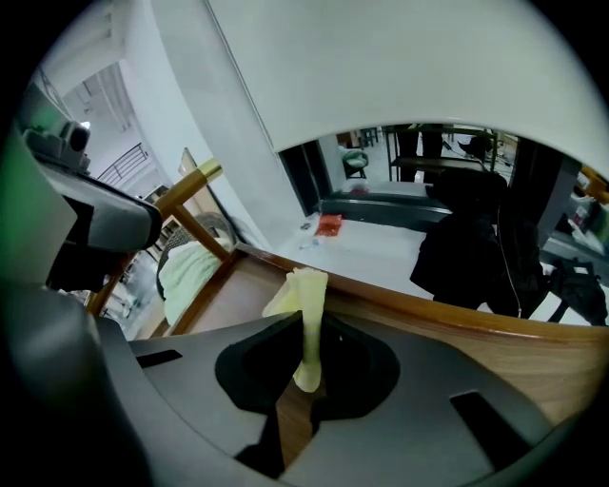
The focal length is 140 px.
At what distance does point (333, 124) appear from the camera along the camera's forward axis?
11.95 inches

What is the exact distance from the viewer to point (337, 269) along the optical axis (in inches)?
18.31

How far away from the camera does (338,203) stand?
65.9cm

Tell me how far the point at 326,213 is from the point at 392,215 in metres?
0.296

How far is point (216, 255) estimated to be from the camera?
0.658 ft

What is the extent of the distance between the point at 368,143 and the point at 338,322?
4.441 m

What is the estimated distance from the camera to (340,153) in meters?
0.856

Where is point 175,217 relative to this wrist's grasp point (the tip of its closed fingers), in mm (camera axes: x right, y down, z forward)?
(-168, -86, 41)

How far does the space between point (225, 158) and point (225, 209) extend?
392 mm

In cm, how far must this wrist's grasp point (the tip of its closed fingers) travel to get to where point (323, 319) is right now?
2.1

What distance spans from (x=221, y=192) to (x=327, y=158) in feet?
1.913

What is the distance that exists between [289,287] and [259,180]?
0.497 metres

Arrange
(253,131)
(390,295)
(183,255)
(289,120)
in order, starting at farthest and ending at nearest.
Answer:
1. (183,255)
2. (253,131)
3. (289,120)
4. (390,295)

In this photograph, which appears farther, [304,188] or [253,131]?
[304,188]

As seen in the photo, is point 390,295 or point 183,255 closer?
point 390,295

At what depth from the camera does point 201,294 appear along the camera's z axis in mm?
172

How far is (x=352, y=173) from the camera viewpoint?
3.631ft

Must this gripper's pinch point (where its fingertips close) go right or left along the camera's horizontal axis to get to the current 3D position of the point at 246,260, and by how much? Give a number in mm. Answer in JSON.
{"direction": "left", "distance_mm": 83}

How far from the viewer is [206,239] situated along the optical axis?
18.4 cm

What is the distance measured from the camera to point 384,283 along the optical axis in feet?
1.219

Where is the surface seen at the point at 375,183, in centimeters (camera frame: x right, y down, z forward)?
(40.3, -36.3, 80.4)

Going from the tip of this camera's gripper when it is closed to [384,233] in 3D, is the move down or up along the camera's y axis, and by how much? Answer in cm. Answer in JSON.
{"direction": "up", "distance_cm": 8.6}

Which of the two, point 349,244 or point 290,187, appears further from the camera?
point 290,187

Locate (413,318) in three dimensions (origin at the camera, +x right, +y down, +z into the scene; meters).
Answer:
(0.071, 0.052, 0.080)

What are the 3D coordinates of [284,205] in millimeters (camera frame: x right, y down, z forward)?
(-113, -161, 621)

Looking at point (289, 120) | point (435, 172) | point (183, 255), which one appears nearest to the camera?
point (289, 120)

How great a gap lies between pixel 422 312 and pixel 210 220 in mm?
808
